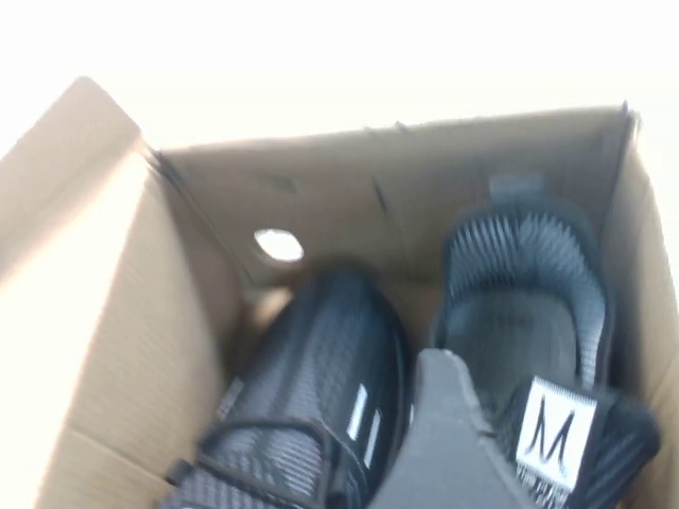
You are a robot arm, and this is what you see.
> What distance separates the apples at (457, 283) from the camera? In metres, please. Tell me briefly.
I can't see the apples here.
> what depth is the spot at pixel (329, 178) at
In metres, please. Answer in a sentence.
Along the camera's viewing axis, the spot at pixel (329, 178) is 0.299 metres out.
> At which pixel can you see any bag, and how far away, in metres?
I can't tell, because I don't see any bag.
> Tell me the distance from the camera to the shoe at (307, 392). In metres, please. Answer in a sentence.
In camera coordinates, the shoe at (307, 392) has a depth of 0.303 metres.
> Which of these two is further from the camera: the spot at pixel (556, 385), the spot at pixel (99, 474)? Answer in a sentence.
Of the two, the spot at pixel (556, 385) and the spot at pixel (99, 474), the farther is the spot at pixel (99, 474).
